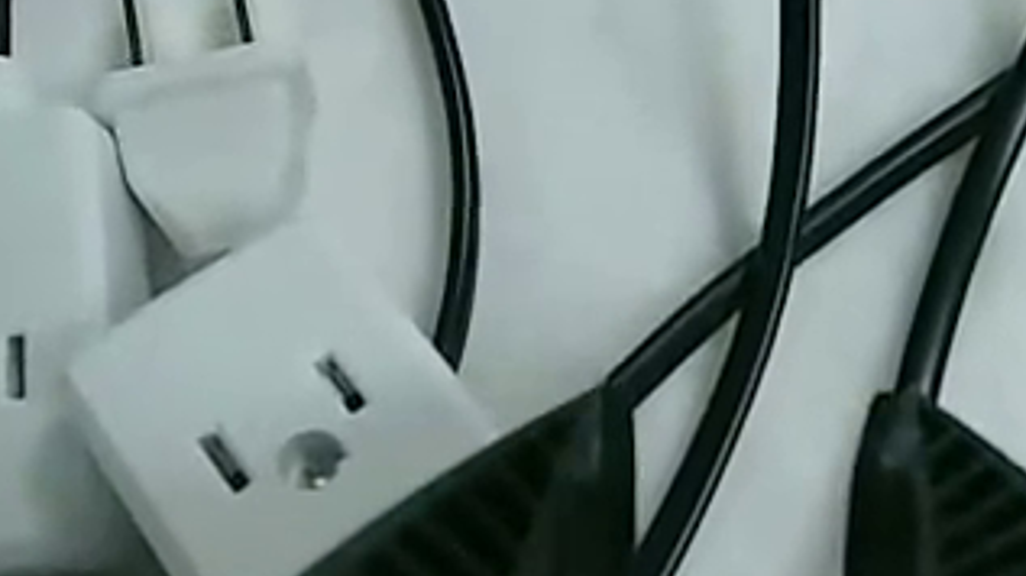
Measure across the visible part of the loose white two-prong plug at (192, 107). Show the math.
Actual size ≈ 2.2 cm
Edge pixels: (119, 144), (295, 55)
Size in the image = √((295 − 119)² + (144 − 55)²) = 197 px
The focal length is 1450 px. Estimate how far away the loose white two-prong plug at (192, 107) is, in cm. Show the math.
Distance from the camera = focal length × actual size ÷ size in the image = 1450 × 2.2 ÷ 197 = 16.2 cm
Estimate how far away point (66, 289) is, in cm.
15.4
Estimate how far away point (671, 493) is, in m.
0.170
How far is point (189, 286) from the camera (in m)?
0.143
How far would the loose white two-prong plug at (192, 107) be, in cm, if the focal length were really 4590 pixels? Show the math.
Distance from the camera = focal length × actual size ÷ size in the image = 4590 × 2.2 ÷ 197 = 51.3 cm
